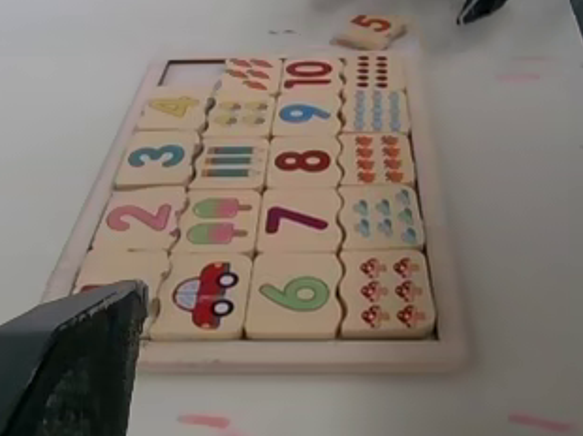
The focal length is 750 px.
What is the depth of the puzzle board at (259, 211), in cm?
26.9
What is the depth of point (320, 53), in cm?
37.4
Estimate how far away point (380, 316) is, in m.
0.224
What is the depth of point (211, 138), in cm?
30.4
